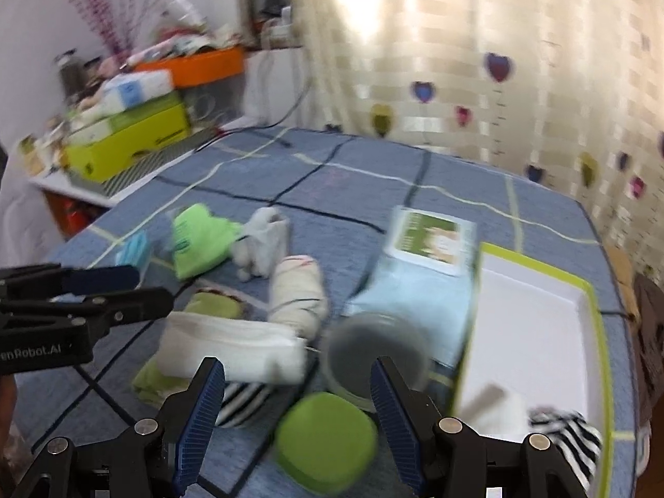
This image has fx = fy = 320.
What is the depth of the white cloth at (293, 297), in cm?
26.4
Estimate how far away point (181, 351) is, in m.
0.209
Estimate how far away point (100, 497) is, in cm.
16.7
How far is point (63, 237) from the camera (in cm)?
100.3
